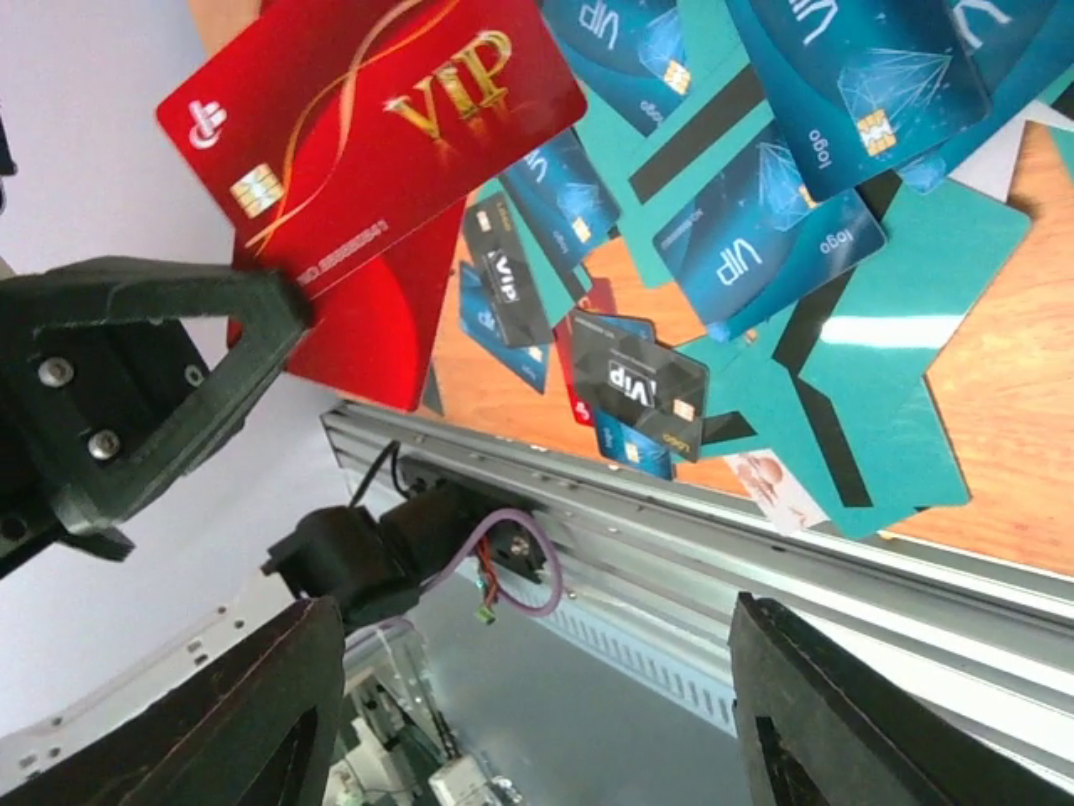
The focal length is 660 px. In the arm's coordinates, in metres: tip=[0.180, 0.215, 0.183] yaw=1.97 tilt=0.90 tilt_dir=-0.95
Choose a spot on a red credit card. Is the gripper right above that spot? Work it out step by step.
Red credit card: pixel (348, 118)
Going straight down, the gripper lands at: (1017, 290)
Gap right in the image ≈ -0.101 m
Gap up in the image ≈ 0.049 m
Image right, in the arm's axes = (cos(yaw), sin(yaw)) = (cos(1.97), sin(1.97)) = (-0.389, 0.921)
Image up, in the arm's axes = (-sin(yaw), cos(yaw)) = (-0.921, -0.389)
Move = gap right * image right + gap up * image up = -0.101 * (-0.389, 0.921) + 0.049 * (-0.921, -0.389) = (-0.006, -0.112) m
New position = tip + move = (0.180, 0.215) + (-0.006, -0.112) = (0.174, 0.103) m
Distance to move = sqrt((-0.006)^2 + (-0.112)^2) = 0.112 m
Lined up (within 0.02 m)? 0.112 >= 0.02, so no
